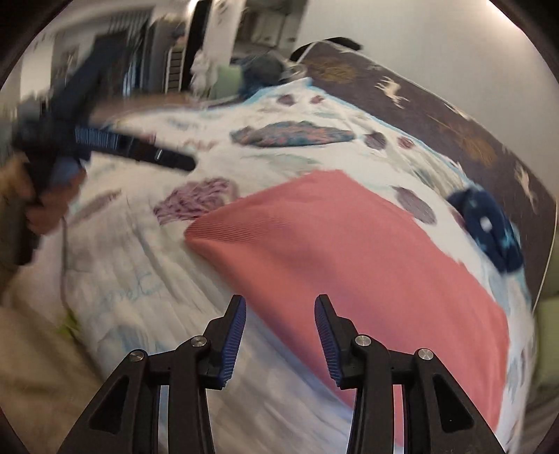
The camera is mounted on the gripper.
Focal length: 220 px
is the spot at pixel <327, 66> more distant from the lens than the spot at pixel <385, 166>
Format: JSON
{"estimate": true}

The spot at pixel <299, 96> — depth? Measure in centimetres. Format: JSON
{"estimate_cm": 98.5}

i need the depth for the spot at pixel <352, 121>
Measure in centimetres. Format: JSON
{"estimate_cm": 83.7}

